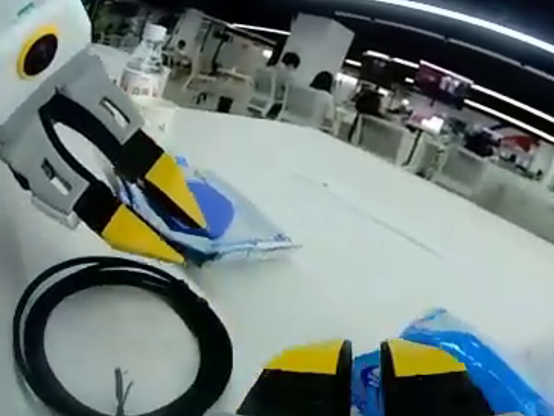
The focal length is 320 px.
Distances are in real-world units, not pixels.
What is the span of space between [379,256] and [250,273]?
0.577 ft

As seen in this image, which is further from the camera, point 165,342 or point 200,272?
point 200,272

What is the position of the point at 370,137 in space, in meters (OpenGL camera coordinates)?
(0.770, 0.589, -2.583)

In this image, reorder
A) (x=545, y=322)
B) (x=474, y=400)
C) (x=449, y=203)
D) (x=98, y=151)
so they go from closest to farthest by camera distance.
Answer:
(x=474, y=400)
(x=545, y=322)
(x=98, y=151)
(x=449, y=203)

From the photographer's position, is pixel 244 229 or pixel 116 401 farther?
pixel 244 229

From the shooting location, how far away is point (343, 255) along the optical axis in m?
0.35

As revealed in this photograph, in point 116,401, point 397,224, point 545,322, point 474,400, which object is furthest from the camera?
point 397,224

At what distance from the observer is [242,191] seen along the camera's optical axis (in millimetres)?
447

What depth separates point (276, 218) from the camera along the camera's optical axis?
39.5 centimetres

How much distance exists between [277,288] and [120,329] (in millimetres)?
136

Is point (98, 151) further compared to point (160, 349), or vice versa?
point (98, 151)

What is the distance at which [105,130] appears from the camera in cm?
17.6

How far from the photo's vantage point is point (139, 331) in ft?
0.60

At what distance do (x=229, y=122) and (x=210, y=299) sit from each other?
0.70 meters

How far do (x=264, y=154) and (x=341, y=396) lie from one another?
0.61 metres

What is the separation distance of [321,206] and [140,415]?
39.4 centimetres

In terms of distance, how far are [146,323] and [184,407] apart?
0.07 meters

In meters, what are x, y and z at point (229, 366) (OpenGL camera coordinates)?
(-0.031, -0.086, -0.163)

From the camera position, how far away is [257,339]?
0.684ft

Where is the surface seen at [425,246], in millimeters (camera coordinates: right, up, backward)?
(218, -59, -444)

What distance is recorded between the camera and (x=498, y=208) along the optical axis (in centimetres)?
97.4

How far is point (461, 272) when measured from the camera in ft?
1.27

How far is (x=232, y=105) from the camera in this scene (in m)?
4.07
